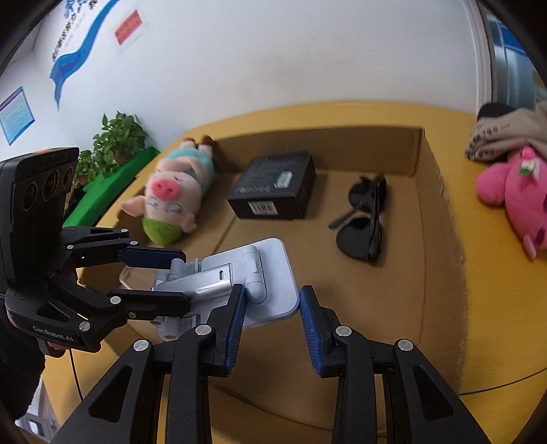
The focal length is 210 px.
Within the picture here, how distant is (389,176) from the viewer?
0.891ft

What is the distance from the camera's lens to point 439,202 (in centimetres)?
14.5

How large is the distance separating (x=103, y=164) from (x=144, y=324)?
1264mm

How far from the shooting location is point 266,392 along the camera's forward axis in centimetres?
14.7

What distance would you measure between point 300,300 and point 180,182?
24.3cm

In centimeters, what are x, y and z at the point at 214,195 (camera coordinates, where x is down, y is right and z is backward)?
(-7.3, -10.0, -36.6)

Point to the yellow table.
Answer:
[496, 307]

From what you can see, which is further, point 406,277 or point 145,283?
point 145,283

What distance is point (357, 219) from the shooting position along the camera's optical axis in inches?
9.15

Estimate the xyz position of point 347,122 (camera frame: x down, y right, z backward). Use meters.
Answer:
(-0.287, 0.195, -0.451)

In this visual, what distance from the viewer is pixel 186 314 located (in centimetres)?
13.1

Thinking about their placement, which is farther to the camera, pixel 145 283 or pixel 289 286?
pixel 145 283

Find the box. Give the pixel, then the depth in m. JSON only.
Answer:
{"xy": [434, 212], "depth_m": 0.159}

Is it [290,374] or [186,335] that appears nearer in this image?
[186,335]

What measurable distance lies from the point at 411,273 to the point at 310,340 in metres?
0.158

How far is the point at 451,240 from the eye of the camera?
112 mm

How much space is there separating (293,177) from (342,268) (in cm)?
12.6

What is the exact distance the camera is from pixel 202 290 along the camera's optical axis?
0.432ft

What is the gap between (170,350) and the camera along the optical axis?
0.212ft
